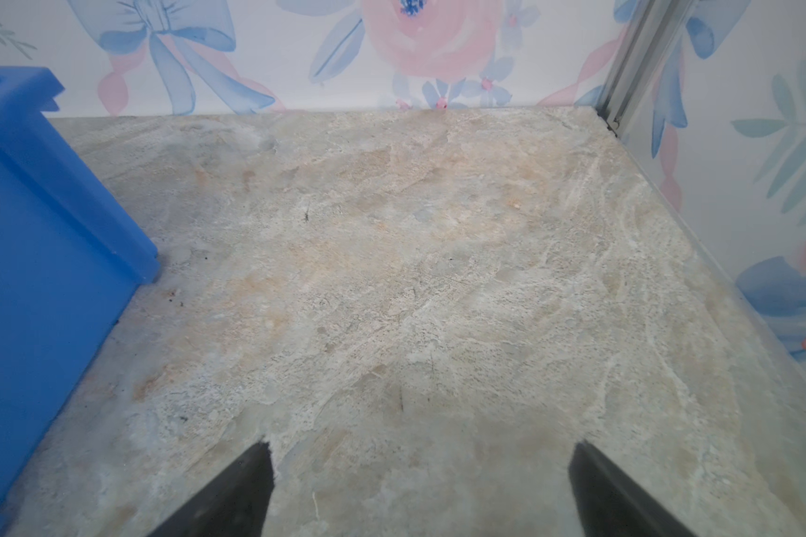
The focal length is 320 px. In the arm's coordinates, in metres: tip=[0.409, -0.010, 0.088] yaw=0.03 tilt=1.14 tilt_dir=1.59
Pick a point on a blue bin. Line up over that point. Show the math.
Blue bin: pixel (76, 256)
Where the gripper would land: (428, 496)
Gap right in the image ≈ -0.200 m
Gap up in the image ≈ 0.098 m
Image right, in the arm's axes = (cos(yaw), sin(yaw)) = (cos(0.03), sin(0.03)) = (1.000, 0.030)
Image up, in the arm's axes = (-sin(yaw), cos(yaw)) = (-0.030, 1.000)
Move = gap right * image right + gap up * image up = -0.200 * (1.000, 0.030) + 0.098 * (-0.030, 1.000) = (-0.203, 0.092) m
Target = tip + move = (0.409, -0.010) + (-0.203, 0.092) = (0.206, 0.082) m
Distance to move = sqrt((-0.203)^2 + 0.092^2) = 0.223 m
Lined up to begin with (within 0.02 m)? 0.223 >= 0.02, so no
